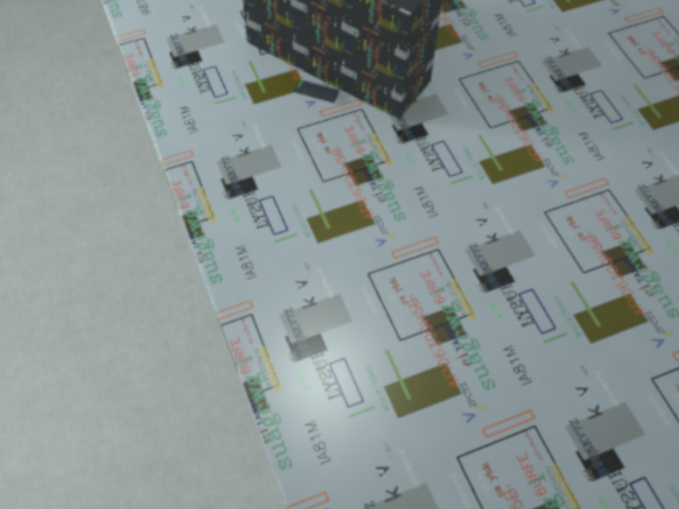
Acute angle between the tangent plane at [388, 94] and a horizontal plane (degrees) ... 90°
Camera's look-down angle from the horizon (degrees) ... 59°
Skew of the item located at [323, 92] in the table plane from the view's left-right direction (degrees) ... 19°
